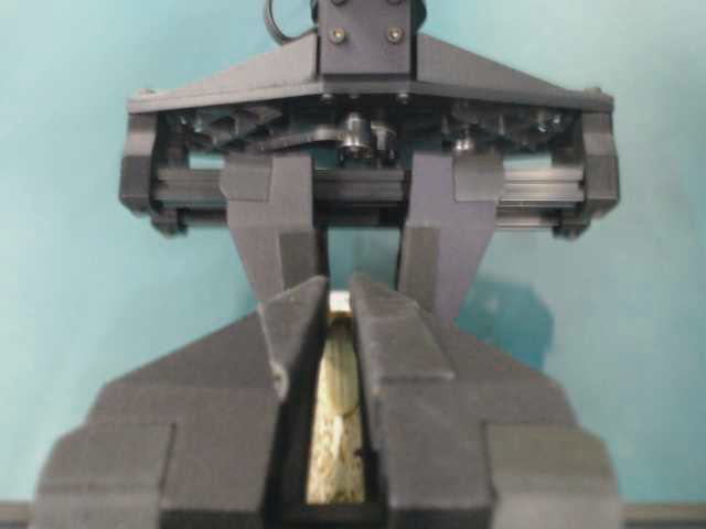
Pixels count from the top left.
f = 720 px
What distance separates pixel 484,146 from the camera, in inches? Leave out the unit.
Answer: 10.9
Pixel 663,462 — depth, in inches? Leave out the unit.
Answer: 9.8
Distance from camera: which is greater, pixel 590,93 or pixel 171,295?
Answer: pixel 171,295
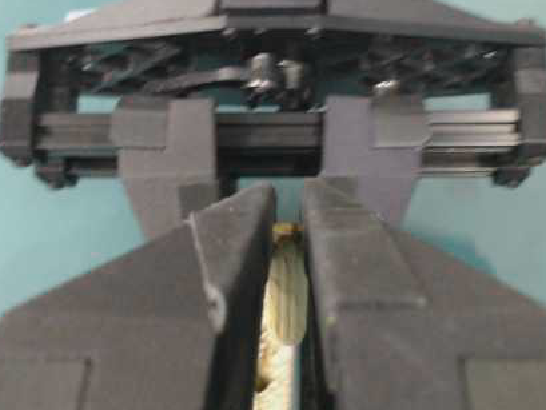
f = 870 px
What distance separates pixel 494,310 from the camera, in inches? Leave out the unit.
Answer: 3.5
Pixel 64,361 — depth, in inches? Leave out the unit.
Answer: 3.2
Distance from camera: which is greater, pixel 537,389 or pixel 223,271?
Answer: pixel 223,271
